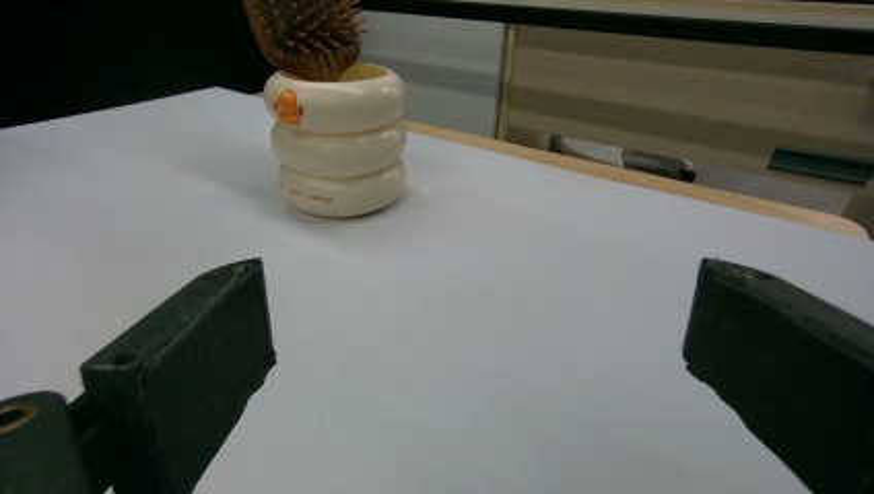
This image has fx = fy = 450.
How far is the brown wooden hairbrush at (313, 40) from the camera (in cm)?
31.9
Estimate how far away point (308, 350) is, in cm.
22.4
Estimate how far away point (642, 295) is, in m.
0.27
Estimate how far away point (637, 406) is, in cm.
20.1
